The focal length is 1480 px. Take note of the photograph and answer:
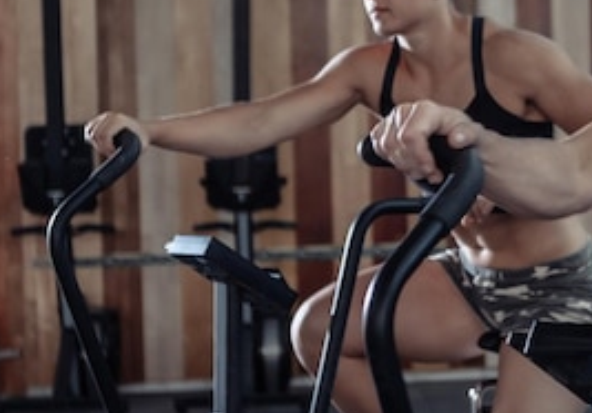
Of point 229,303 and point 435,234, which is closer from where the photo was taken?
point 435,234

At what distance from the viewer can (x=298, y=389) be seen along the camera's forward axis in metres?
6.63

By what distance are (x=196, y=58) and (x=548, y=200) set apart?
4.83 meters

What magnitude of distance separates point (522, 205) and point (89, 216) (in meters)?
4.87

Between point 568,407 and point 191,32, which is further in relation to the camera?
point 191,32

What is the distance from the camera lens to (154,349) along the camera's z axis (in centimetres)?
682

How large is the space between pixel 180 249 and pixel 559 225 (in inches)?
40.0

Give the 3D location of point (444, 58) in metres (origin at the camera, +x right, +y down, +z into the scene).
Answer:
(0.32, -0.32, 3.19)

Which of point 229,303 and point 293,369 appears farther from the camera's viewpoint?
point 293,369

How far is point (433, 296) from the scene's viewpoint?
3.14 metres

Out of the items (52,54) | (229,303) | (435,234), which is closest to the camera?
(435,234)

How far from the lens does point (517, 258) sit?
302 cm

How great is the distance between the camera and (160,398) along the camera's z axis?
6.69 m

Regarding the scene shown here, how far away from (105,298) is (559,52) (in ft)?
13.3

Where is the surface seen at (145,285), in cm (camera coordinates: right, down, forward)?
(-67, 35, 681)

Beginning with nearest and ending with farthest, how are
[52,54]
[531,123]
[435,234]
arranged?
[435,234] → [531,123] → [52,54]

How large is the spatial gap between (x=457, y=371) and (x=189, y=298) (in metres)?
1.29

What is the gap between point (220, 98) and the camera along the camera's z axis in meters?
6.72

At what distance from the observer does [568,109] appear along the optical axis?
9.81 ft

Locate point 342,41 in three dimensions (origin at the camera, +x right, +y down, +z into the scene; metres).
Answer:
(0.21, -0.75, 6.74)

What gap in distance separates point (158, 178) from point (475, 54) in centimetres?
381

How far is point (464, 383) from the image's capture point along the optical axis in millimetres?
6799

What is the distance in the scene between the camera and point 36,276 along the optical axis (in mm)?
6718
